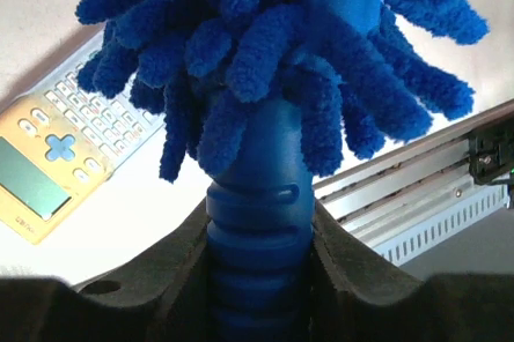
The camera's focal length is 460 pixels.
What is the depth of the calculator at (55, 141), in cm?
29.8
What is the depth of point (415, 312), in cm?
4.3
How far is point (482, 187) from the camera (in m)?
0.552
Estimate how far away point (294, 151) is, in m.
0.099
